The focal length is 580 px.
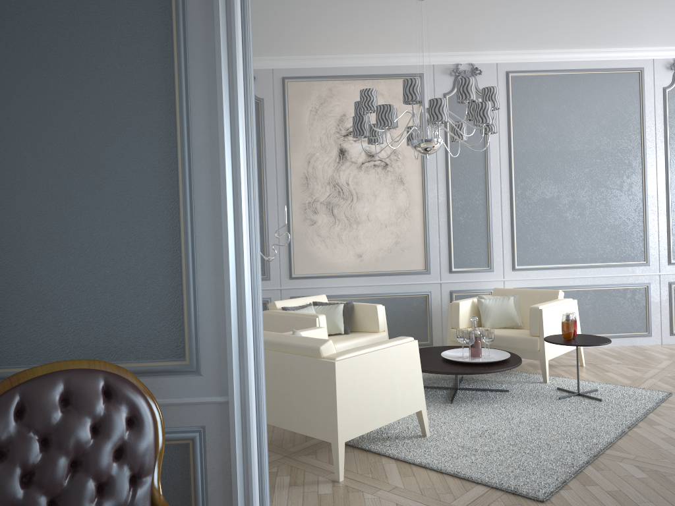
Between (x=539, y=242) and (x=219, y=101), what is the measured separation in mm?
4359

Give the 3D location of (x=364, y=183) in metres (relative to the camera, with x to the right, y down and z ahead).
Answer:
(0.25, -0.54, 5.35)

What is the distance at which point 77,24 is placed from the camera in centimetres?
167

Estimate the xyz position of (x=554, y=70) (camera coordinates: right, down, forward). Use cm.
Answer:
(200, -159, 539)

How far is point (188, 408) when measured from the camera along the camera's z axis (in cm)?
169

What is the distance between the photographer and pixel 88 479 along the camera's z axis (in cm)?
141

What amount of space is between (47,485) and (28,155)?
0.89 metres

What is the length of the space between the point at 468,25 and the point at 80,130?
3698 mm

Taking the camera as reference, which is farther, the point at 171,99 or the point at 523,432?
the point at 523,432

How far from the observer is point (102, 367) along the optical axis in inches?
60.6

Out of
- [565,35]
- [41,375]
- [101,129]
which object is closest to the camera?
[41,375]

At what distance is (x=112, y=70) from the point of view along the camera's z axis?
65.8 inches

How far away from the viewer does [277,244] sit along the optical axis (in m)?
4.81

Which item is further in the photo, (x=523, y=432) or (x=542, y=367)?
(x=542, y=367)

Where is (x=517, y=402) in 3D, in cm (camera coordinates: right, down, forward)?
(116, 103, 375)

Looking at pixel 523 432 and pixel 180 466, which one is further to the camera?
pixel 523 432

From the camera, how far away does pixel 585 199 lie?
542 cm

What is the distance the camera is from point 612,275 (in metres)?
5.43

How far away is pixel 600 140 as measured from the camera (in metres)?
5.42

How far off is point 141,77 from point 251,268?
636mm

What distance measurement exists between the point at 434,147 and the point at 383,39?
1.45 meters

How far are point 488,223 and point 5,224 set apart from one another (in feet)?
14.4

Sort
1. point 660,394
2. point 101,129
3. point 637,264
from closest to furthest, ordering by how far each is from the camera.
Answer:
1. point 101,129
2. point 660,394
3. point 637,264
